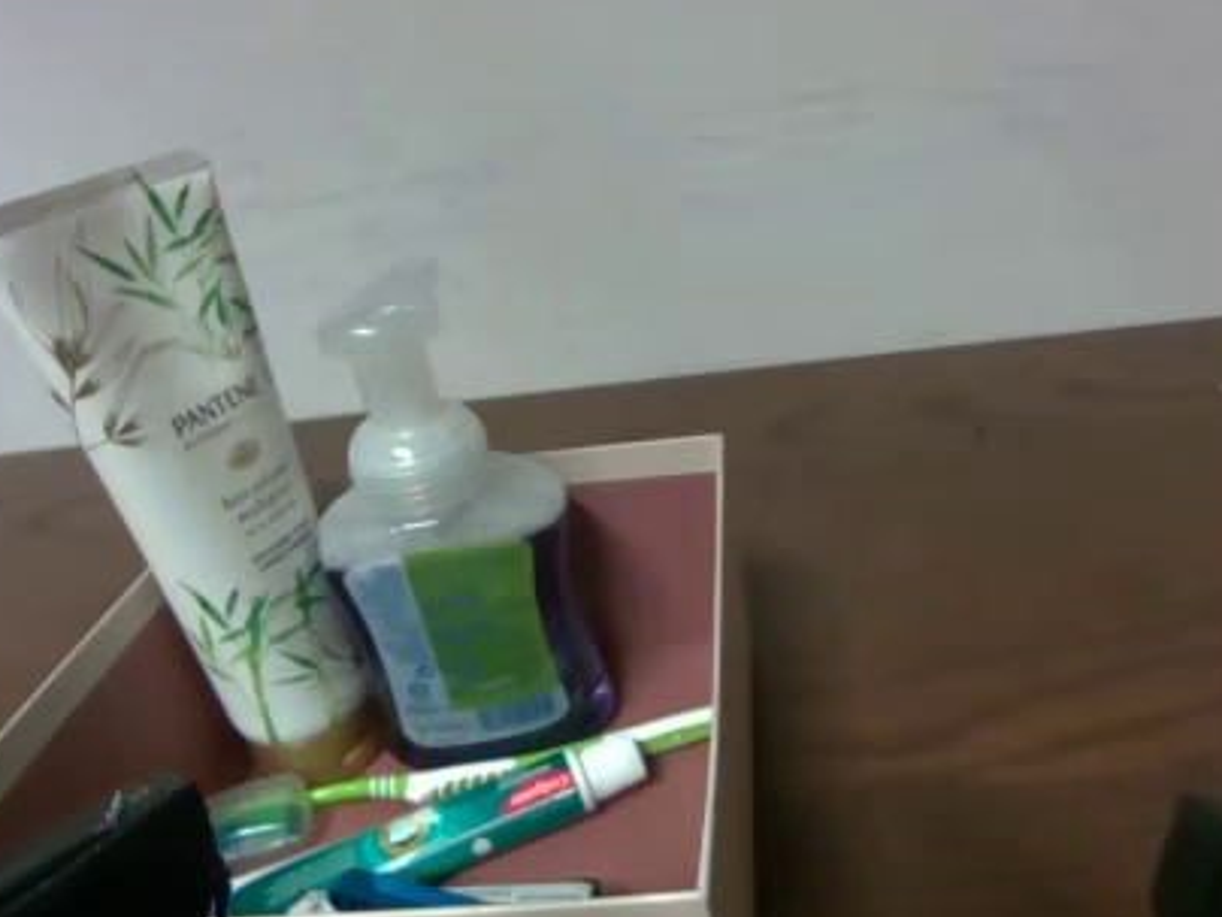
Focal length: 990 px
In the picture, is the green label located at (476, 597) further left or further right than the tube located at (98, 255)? Right
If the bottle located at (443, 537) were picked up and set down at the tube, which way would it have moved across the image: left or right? Left
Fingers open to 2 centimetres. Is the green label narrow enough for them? No
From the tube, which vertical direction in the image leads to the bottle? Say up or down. Down
